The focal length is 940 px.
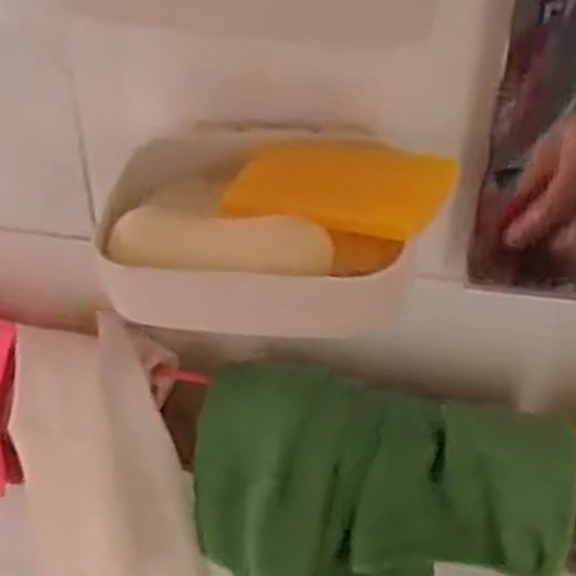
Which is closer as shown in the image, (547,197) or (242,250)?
(242,250)

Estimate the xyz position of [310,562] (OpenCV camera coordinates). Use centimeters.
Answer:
(1.1, 13.6, 46.2)

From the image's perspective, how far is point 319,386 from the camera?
424mm

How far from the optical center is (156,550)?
47.9 cm

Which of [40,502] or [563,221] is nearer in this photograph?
[40,502]

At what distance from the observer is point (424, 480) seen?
0.451 metres

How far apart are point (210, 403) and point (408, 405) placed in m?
0.095

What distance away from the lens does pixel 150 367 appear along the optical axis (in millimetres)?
461

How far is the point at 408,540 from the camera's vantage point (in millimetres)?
461

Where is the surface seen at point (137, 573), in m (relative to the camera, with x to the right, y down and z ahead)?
(-0.078, 0.149, 0.479)

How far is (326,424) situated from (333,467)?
0.025 m

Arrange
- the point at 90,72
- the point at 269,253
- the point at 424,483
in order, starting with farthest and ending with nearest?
the point at 424,483
the point at 90,72
the point at 269,253

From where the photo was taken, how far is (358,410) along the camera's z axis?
0.436 meters

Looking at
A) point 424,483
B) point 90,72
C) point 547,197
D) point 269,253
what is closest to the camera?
point 269,253

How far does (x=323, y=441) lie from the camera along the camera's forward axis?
43.7 cm

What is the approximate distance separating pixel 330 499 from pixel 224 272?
14.8 centimetres

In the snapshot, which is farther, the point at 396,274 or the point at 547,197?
the point at 547,197

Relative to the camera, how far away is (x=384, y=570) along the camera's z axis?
0.470 m

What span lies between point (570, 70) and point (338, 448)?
57.9 cm

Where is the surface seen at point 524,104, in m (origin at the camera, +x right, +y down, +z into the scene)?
(0.214, -0.166, 0.889)

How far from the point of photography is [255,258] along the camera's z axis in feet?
1.152

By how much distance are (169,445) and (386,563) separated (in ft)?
0.404
